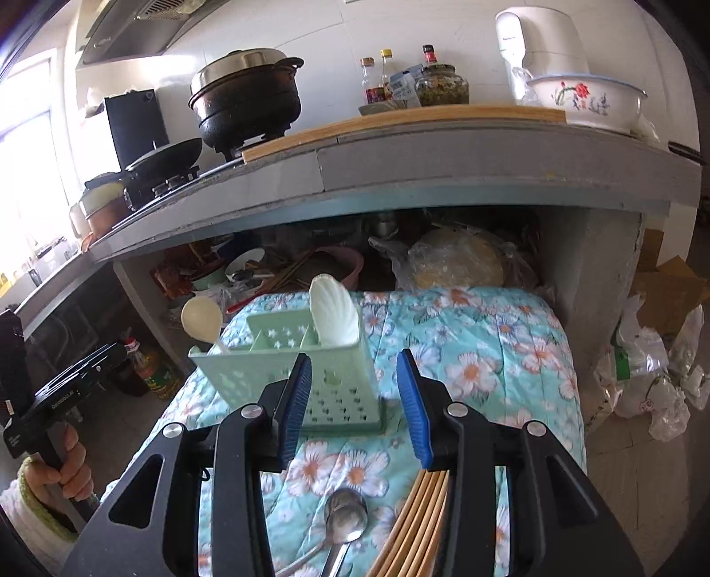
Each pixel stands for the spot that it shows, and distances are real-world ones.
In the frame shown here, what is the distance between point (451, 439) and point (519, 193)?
330 millimetres

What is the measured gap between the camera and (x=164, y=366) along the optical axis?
1018 millimetres

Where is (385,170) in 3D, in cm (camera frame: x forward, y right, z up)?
(29.8, 3.9, 14.5)

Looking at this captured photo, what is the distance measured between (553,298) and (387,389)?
396 mm

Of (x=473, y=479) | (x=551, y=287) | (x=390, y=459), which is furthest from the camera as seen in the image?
(x=551, y=287)

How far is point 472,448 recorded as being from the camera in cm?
5.7

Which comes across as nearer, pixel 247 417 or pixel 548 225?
pixel 247 417

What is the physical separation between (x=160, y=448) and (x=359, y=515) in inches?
8.71

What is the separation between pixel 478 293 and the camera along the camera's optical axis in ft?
1.426

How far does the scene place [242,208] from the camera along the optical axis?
1.276 ft

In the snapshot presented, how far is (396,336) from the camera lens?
1.313 feet

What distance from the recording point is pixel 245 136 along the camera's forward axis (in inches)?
21.11

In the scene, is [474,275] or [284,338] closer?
[284,338]

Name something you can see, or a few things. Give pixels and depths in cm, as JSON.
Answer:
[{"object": "green caddy", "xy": [284, 355], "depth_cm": 22.6}]

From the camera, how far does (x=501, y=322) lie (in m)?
0.364

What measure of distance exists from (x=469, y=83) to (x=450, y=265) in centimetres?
58.8

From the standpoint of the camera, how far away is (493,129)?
0.231 metres

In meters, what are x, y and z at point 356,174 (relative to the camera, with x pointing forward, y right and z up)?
(0.312, 0.006, 0.145)
